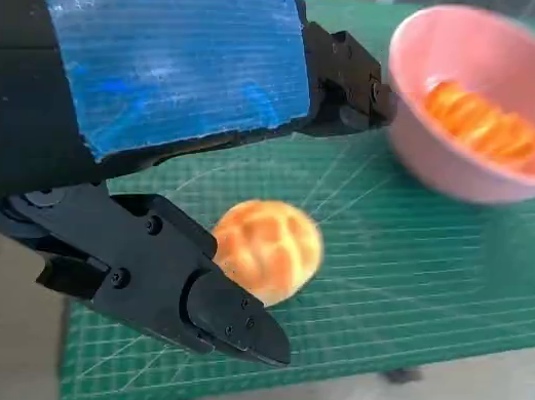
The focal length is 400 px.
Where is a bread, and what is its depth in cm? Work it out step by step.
Position in the image: (268, 241)
Opposite edges: (231, 209), (304, 282)
Apparent size = √((304 − 231)² + (282 − 209)²) = 103 px
Physical size ≈ 7.1 cm
Distance = focal length × physical size ÷ apparent size = 400 × 7.1 ÷ 103 = 27.6 cm
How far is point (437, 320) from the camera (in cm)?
30.7
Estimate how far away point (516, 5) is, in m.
1.346
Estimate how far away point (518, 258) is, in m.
0.357
